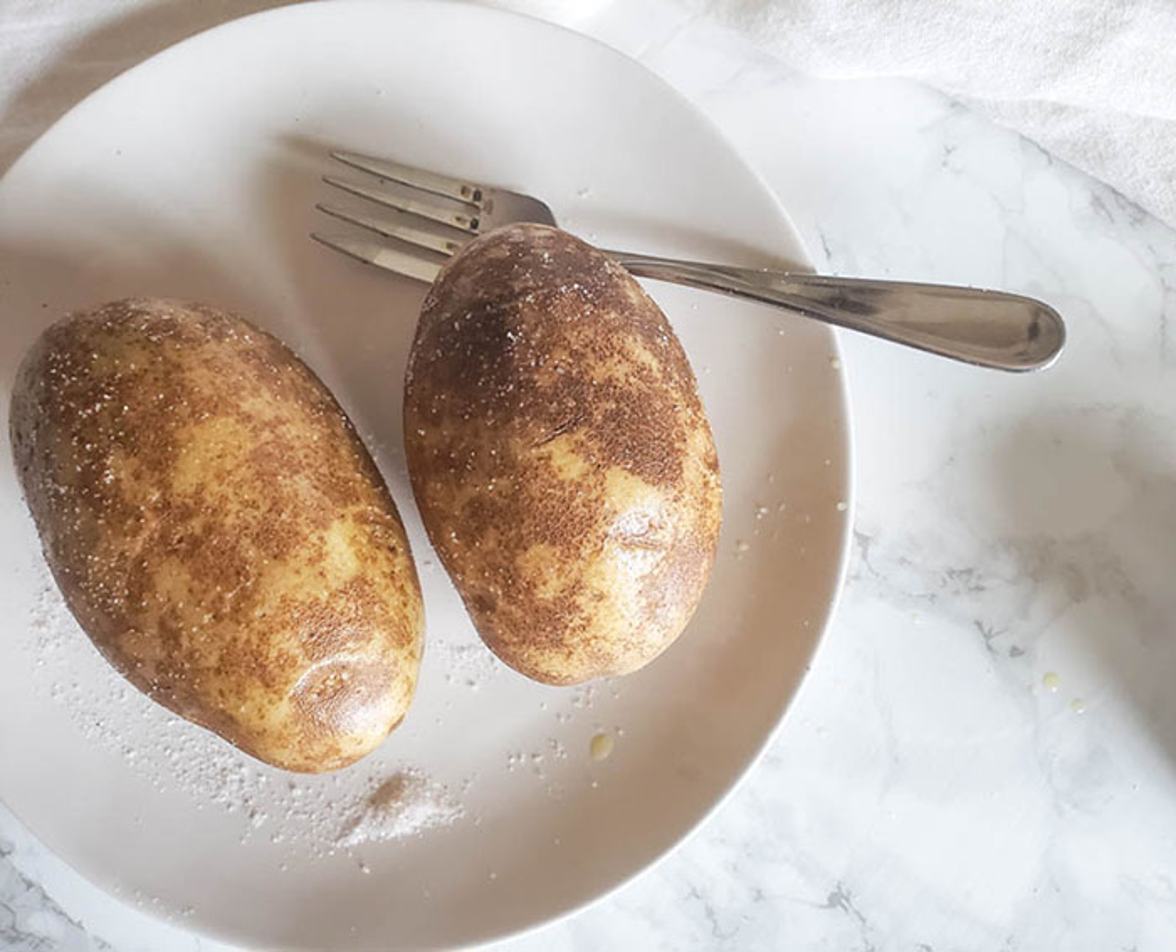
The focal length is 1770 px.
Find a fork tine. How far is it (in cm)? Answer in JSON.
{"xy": [407, 204], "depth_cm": 45.7}
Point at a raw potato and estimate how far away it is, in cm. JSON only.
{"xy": [219, 528], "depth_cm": 39.4}
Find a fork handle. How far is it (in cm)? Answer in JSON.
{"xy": [889, 309], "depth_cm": 44.3}
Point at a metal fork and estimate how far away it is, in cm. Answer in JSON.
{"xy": [820, 298], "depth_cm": 44.4}
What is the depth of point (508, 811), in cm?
45.7
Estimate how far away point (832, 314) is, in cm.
44.4
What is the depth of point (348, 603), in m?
0.401
